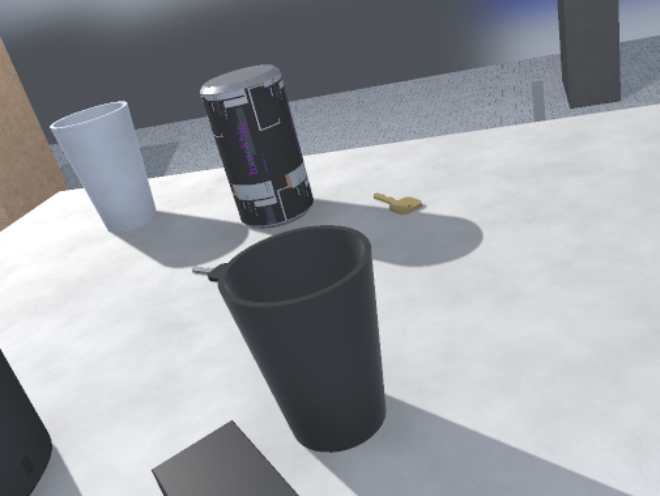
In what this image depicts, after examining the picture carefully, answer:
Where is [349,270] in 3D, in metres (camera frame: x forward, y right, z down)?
(0.284, 0.009, 0.010)

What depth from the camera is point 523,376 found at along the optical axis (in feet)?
0.97

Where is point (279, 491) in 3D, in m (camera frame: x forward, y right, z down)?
(0.224, -0.019, 0.088)

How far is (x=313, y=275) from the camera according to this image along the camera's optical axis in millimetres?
295

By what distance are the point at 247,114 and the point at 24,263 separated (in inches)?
10.92

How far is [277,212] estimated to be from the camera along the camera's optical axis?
1.665ft

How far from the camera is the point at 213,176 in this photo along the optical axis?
68.3 centimetres

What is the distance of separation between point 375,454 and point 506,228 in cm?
21.0

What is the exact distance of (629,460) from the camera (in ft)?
0.79

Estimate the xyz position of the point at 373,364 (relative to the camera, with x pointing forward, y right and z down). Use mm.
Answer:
(267, 18, 50)

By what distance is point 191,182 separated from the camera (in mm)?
681

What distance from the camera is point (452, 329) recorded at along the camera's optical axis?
339 millimetres

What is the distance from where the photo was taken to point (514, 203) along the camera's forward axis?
45.5cm

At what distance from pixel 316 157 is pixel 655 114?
31.5cm

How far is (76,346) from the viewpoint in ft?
1.37
